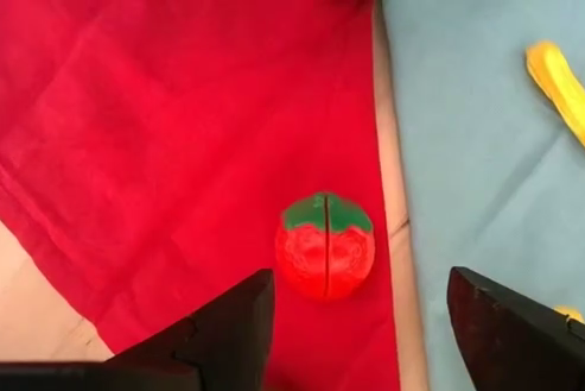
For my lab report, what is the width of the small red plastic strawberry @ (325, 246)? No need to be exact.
40 millimeters.

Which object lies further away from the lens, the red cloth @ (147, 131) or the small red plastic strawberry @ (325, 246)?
The red cloth.

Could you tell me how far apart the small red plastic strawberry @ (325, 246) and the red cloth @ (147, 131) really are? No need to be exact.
121 millimeters.

